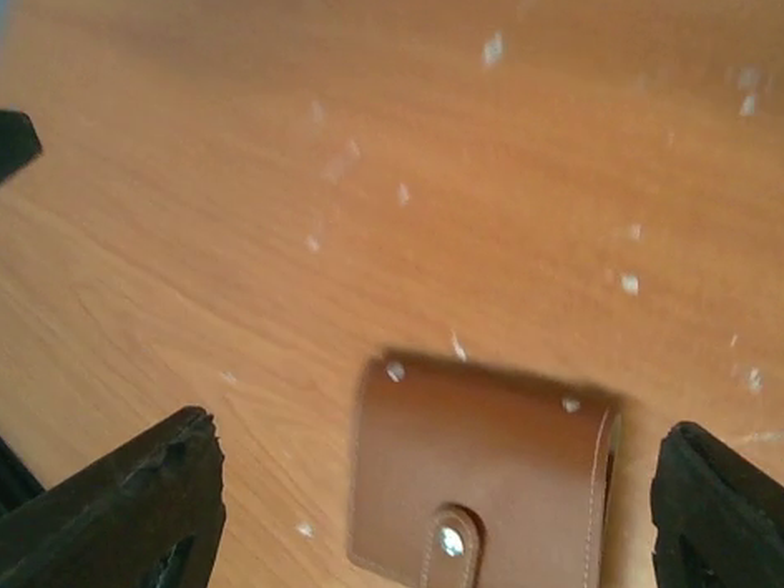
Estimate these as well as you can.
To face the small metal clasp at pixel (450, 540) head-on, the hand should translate 0.1 inches to the right and 5.3 inches down.
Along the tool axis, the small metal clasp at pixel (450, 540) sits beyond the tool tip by 3.2 inches.
